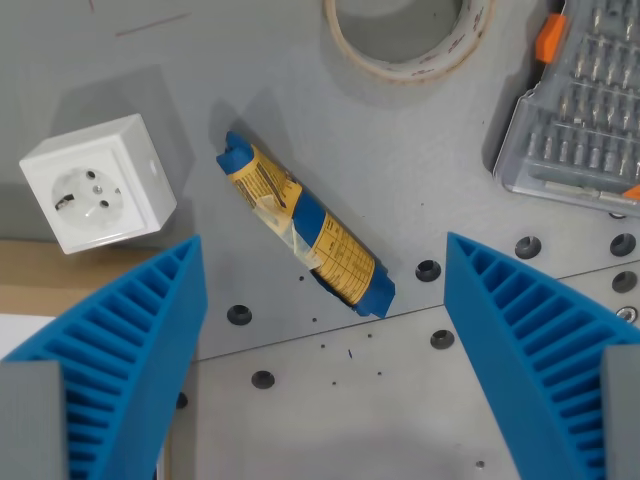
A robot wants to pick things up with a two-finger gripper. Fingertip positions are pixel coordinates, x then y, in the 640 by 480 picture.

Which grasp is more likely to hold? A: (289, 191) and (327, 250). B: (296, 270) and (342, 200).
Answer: B

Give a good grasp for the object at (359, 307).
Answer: [[282, 245], [336, 198]]

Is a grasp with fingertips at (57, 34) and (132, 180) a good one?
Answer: No

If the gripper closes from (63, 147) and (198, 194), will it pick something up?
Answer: No

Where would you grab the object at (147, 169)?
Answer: [[67, 112], [134, 244]]

